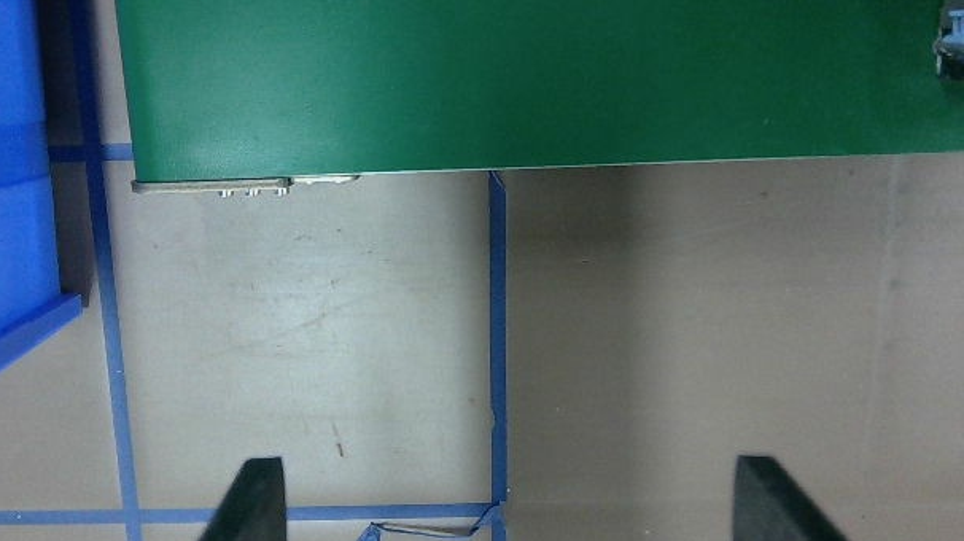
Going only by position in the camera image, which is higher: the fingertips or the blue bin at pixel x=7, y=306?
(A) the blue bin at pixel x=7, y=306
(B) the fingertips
A
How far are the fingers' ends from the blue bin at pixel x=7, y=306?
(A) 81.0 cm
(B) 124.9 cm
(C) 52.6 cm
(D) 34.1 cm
D
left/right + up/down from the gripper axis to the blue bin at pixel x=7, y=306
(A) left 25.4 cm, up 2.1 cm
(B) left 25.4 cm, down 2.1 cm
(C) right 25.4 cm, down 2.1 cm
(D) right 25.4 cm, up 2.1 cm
B
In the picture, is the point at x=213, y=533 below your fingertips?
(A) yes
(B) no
A
